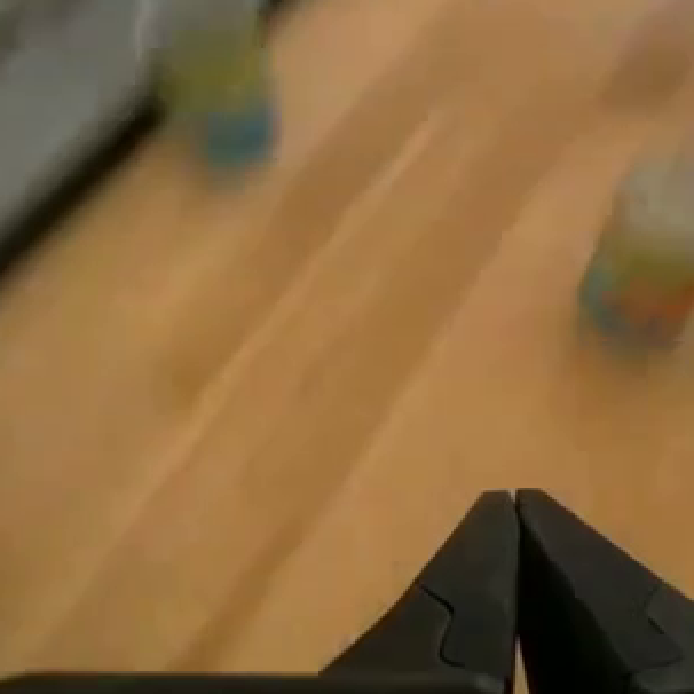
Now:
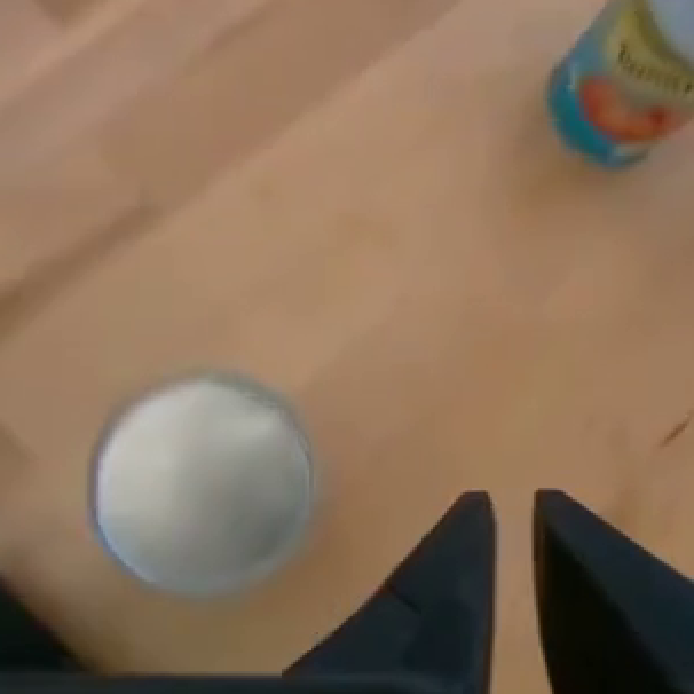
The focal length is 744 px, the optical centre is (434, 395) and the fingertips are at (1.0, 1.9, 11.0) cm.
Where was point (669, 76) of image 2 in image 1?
[676, 266]
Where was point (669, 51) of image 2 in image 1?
[666, 250]
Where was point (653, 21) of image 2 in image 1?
[643, 235]
